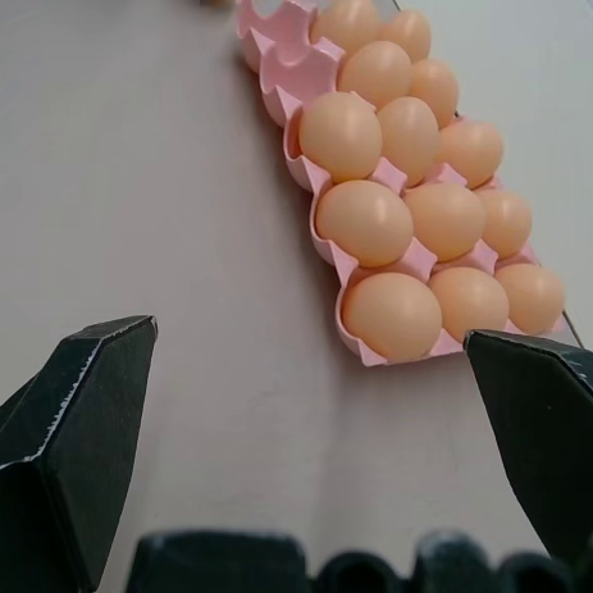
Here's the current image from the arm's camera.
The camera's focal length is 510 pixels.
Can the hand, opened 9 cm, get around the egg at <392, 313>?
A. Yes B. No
A
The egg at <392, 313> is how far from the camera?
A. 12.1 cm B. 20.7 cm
B
